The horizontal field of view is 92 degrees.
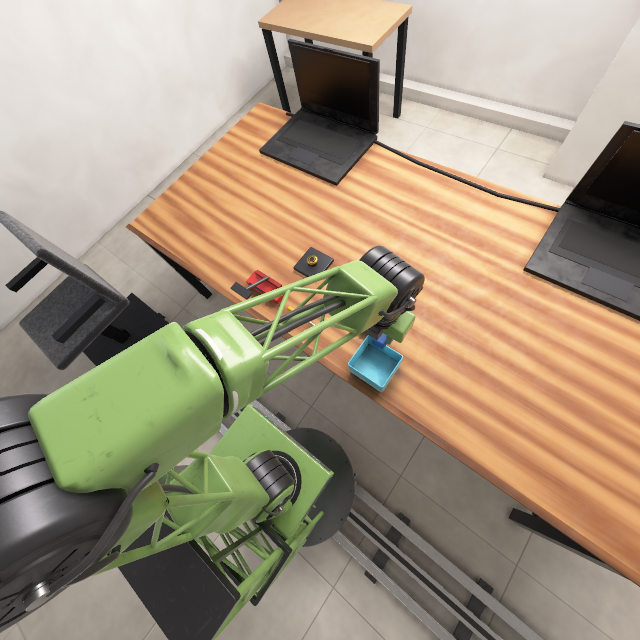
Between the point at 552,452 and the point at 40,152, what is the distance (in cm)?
325.7

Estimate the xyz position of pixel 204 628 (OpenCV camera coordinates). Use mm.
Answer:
(-199, 531, 528)

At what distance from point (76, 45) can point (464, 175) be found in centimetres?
256.0

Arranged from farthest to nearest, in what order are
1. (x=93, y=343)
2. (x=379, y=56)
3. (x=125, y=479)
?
(x=379, y=56)
(x=93, y=343)
(x=125, y=479)

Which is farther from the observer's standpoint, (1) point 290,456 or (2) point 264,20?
(2) point 264,20

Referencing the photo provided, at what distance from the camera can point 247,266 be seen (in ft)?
4.54

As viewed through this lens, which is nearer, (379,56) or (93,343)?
(93,343)

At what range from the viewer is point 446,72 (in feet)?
8.20

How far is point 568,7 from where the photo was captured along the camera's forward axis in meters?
1.83

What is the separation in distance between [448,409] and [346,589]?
111.7cm

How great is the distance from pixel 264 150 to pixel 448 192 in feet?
3.20

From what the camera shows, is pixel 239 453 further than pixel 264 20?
No

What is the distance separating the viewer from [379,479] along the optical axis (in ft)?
5.30

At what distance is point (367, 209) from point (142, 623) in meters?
2.30

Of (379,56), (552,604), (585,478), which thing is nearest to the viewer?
(585,478)

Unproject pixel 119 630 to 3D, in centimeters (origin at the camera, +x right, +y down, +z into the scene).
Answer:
(-100.2, 155.2, 153.4)

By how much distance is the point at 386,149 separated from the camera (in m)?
1.54

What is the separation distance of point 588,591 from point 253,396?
1.93 metres

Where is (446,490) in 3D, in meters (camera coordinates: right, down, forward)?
(0.639, 0.861, 1.550)

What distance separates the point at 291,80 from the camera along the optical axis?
318.0cm

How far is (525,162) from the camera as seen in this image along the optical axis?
7.502ft

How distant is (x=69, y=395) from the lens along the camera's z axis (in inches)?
8.94

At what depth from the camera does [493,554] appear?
4.667ft
